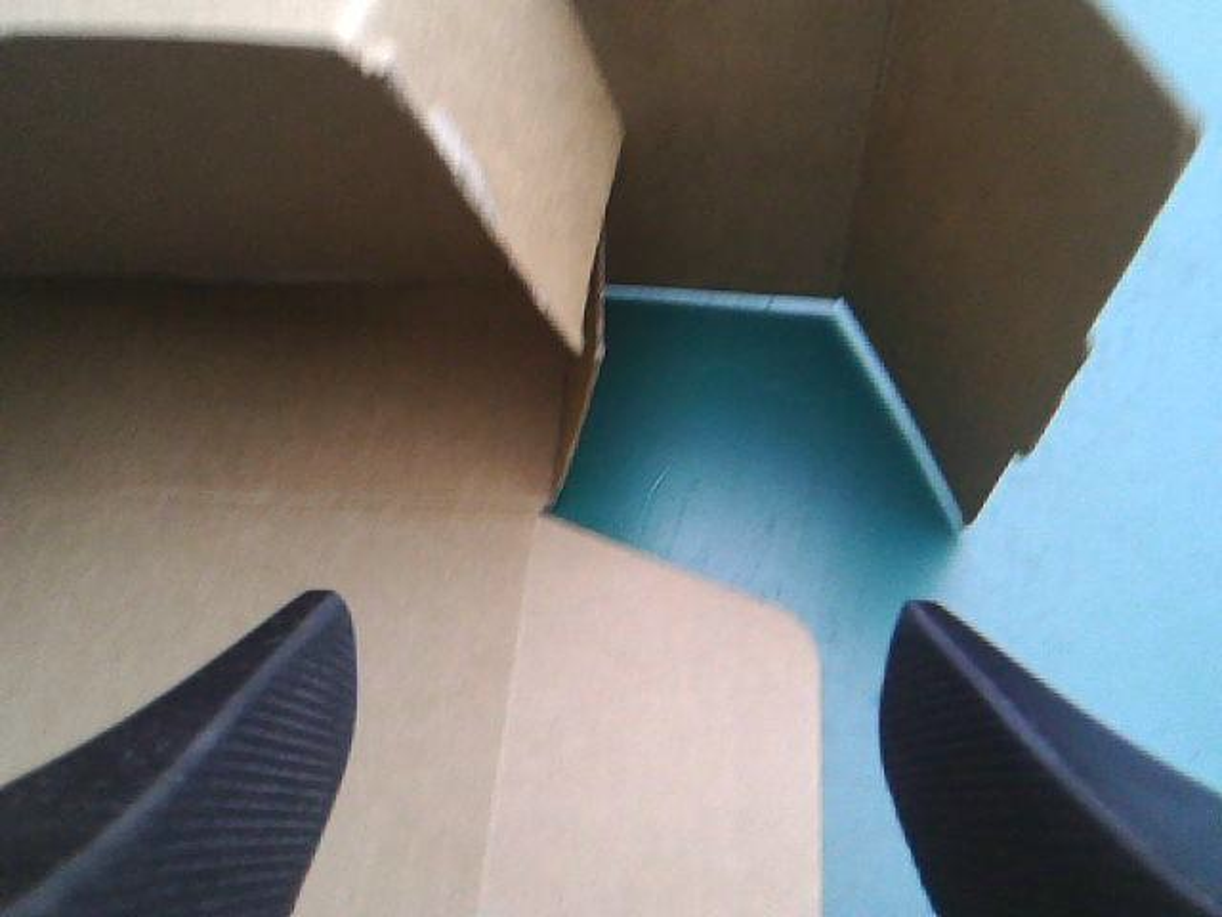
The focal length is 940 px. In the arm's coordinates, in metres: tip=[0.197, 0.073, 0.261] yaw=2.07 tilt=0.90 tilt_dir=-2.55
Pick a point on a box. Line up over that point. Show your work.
Box: at (541, 679)
Going straight down, the gripper lands at: (680, 838)
Error right in the picture: about -0.042 m
Error up in the picture: about 0.044 m
Picture right, in the arm's axes = (cos(yaw), sin(yaw)) = (cos(2.07), sin(2.07)) = (-0.479, 0.878)
Picture up, in the arm's axes = (-sin(yaw), cos(yaw)) = (-0.878, -0.479)
Move = error right * picture right + error up * picture up = -0.042 * (-0.479, 0.878) + 0.044 * (-0.878, -0.479) = (-0.019, -0.058) m
Goal = tip + move = (0.197, 0.073) + (-0.019, -0.058) = (0.178, 0.015) m
Length of the move = sqrt((-0.019)^2 + (-0.058)^2) = 0.061 m
Lined up before the move (within 0.02 m)? 0.061 >= 0.02, so no
